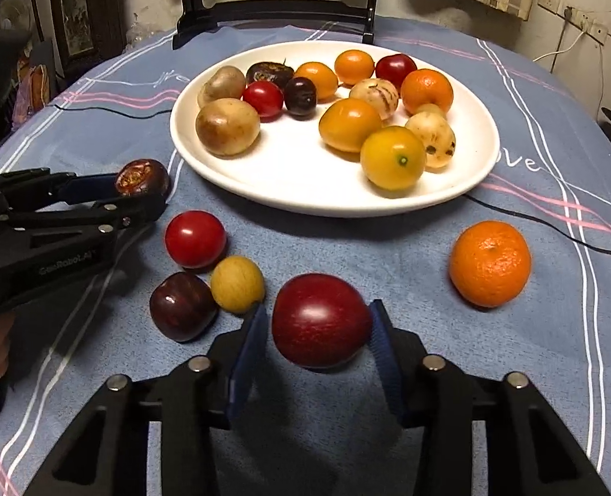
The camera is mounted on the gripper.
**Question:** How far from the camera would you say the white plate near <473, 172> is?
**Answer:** The camera sees the white plate near <473, 172> at a depth of 15.0 centimetres.

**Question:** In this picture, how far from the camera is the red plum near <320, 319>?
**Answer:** Seen from the camera, the red plum near <320, 319> lies at a depth of 10.0 centimetres.

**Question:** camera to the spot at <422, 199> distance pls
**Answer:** The photo places the spot at <422, 199> at a depth of 12.9 centimetres.

